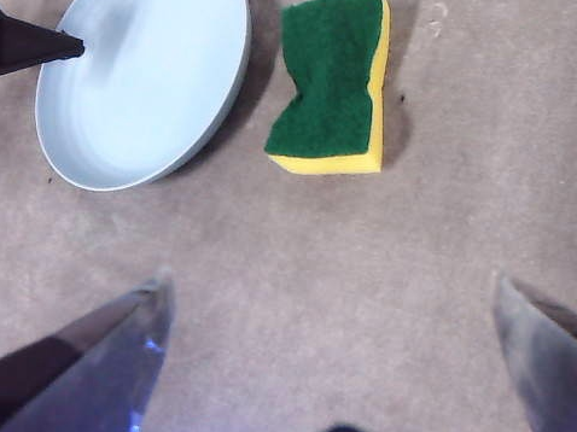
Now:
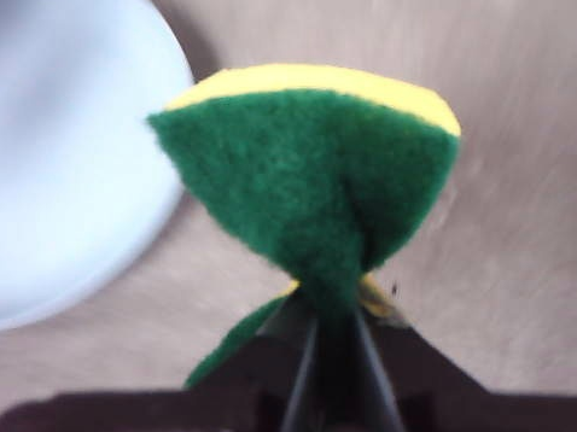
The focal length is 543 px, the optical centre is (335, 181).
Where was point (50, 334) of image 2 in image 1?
[179, 181]
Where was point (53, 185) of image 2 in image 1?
[171, 87]
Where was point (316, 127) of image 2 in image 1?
moved
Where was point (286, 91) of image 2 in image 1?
moved
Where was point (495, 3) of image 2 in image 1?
out of view
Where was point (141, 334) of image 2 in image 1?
[232, 170]
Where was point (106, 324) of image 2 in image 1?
[210, 167]
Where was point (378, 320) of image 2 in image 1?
on the gripper
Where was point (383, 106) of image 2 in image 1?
moved
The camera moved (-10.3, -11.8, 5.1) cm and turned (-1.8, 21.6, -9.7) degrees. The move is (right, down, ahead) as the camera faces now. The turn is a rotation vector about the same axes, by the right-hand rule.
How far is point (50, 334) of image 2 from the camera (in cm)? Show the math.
In image 1: (179, 181)
Lens distortion: small
With the camera's turn undone = (179, 181) rotated by (1.8, -21.6, 9.7) degrees = (-78, 110)
Disparity in y = 110 − 334 = -224 px
Pixels from centre = 110 − 181 = -71 px
Depth = (focal length × move down − pixels from centre × move ahead) / disparity = (543 × (-11.8) − (-71) × 5.1) / (-224) = (-6407.4 − (-362.1)) / (-224) = -6045.3 / (-224) = 27.0 cm
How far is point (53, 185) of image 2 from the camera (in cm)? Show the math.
In image 1: (171, 87)
Lens distortion: small
With the camera's turn undone = (171, 87) rotated by (1.8, -21.6, 9.7) degrees = (-70, -5)
Disparity in y = -5 − 185 = -190 px
Pixels from centre = -5 − 181 = -186 px
Depth = (focal length × move down − pixels from centre × move ahead) / disparity = (543 × (-11.8) − (-186) × 5.1) / (-190) = (-6407.4 − (-948.6)) / (-190) = -5458.8 / (-190) = 28.7 cm
